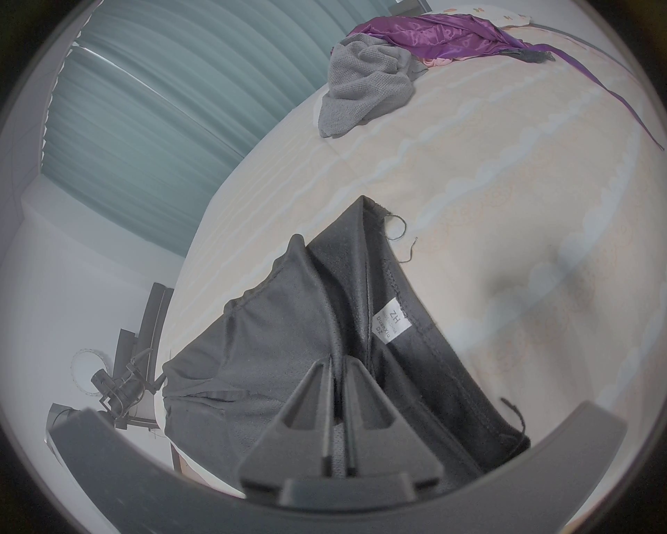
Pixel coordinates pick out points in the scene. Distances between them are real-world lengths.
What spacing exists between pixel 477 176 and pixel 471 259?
6.6 centimetres

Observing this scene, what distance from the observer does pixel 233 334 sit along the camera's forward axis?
0.601 ft

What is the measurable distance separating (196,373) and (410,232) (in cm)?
33.3

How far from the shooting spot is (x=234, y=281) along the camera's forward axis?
0.837 feet

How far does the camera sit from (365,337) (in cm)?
9.5

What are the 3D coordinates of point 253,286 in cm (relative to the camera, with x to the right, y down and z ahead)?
(-10.1, 2.4, 21.3)

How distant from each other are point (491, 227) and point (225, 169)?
68.03 inches

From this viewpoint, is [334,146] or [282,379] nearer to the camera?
[282,379]

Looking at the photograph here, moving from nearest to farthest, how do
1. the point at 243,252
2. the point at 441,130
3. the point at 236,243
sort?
the point at 441,130, the point at 243,252, the point at 236,243

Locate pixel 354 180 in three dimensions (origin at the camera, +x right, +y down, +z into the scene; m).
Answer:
(0.022, -0.089, 0.176)

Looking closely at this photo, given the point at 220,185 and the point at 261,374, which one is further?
the point at 220,185

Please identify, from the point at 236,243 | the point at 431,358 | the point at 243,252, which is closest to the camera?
the point at 431,358

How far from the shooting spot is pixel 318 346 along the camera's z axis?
115 mm

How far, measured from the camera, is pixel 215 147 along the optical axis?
109.4 cm

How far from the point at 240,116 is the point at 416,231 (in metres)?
1.538

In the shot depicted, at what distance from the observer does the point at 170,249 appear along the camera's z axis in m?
1.793

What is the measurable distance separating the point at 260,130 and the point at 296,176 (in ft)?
4.188

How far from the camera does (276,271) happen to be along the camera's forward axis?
0.176 m

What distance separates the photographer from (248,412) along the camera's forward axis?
0.402 feet

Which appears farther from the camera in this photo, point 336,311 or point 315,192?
point 315,192

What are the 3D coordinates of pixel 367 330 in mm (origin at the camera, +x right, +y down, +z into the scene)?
(19, 35, 96)

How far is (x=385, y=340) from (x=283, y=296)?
0.098m

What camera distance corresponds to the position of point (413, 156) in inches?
5.53
